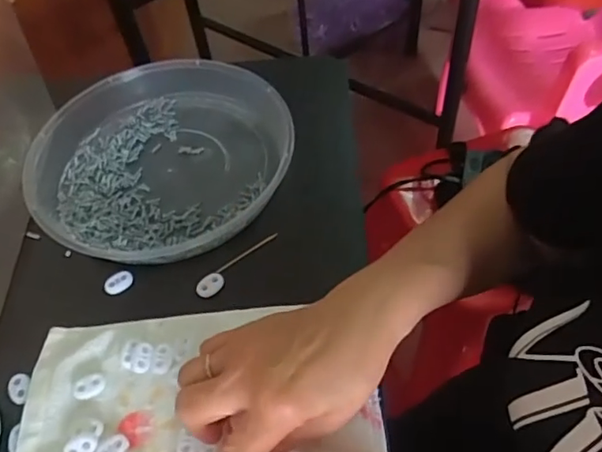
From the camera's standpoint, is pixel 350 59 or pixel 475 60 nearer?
pixel 475 60

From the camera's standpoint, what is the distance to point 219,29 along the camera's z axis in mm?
1654

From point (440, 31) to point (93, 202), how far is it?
5.530 ft

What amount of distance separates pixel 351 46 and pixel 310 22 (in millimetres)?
264

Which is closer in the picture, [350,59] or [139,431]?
[139,431]

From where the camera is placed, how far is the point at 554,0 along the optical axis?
1593 mm

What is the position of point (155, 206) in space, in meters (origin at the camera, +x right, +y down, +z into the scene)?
(-0.130, -0.017, 0.485)

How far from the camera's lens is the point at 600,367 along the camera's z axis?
0.891 ft

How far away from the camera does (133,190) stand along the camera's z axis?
1.633 ft

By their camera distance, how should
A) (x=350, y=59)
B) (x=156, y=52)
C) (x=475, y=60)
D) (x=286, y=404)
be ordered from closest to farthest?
(x=286, y=404) < (x=475, y=60) < (x=156, y=52) < (x=350, y=59)

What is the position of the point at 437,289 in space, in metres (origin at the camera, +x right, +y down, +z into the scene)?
(0.089, 0.042, 0.355)

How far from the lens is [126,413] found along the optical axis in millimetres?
377

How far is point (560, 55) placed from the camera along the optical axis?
1.33m

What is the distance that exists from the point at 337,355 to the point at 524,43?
4.123ft

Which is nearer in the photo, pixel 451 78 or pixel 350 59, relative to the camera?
pixel 451 78

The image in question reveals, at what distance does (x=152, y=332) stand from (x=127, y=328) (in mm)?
19

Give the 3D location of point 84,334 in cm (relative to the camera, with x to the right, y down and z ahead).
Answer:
(-16.5, 8.3, 41.6)

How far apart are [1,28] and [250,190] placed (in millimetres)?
268

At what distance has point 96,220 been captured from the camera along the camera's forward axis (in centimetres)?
47.3

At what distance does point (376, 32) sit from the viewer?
1757mm

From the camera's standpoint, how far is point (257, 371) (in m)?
0.31

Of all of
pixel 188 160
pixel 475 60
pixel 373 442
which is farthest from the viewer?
pixel 475 60

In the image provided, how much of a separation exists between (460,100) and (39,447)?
1145 millimetres
